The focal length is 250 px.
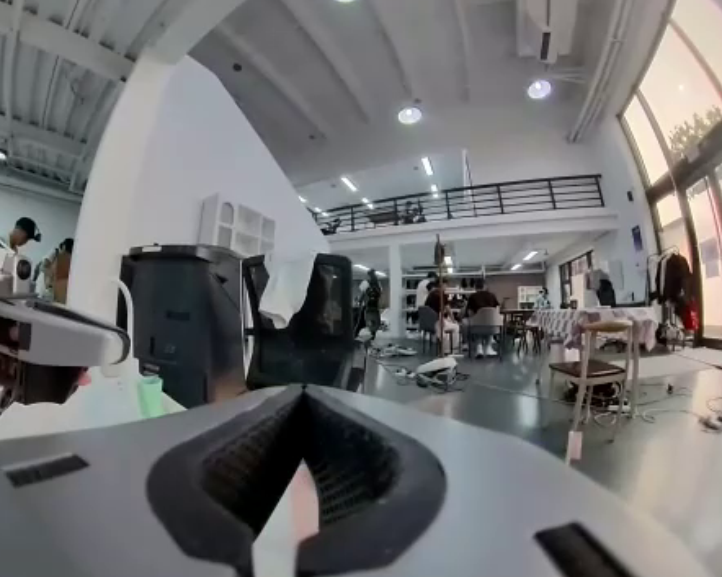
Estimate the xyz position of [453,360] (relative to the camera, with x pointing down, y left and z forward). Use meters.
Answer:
(0.752, -0.978, 2.575)

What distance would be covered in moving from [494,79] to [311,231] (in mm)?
5103

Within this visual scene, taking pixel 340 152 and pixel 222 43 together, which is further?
pixel 340 152

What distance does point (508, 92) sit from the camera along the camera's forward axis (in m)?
4.283

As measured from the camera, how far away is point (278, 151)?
6120mm

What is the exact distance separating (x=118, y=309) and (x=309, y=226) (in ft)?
11.423

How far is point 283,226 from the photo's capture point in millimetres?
3407

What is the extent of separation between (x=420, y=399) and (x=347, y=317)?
4.950ft

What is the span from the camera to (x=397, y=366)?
10.522 feet

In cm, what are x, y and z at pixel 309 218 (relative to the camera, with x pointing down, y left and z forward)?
(-123.8, 88.4, 414.9)

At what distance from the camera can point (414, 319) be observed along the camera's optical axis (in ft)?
18.304

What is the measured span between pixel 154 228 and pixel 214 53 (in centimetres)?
450.8

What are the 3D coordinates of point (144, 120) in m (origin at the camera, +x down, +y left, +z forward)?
(-0.969, 1.196, 0.871)

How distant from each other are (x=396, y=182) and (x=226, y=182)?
5.077 m

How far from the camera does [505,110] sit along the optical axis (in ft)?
15.355

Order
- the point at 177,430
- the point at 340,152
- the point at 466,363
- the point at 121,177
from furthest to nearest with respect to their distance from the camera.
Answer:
the point at 340,152 > the point at 466,363 > the point at 121,177 > the point at 177,430

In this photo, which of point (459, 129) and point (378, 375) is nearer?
point (378, 375)

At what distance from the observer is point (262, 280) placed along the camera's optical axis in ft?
3.144

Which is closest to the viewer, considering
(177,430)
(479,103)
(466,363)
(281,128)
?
(177,430)

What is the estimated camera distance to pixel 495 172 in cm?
519.9

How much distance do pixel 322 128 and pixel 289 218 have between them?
12.393 feet

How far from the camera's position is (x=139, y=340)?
0.867 m

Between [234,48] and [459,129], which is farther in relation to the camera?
[459,129]
